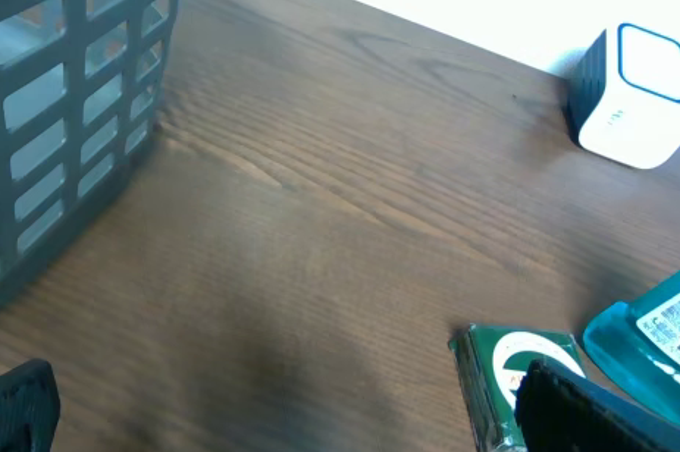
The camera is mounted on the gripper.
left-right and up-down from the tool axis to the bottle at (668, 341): Right by 20.4 centimeters / down by 9.7 centimeters.
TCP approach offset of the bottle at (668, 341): 12.6 centimeters.
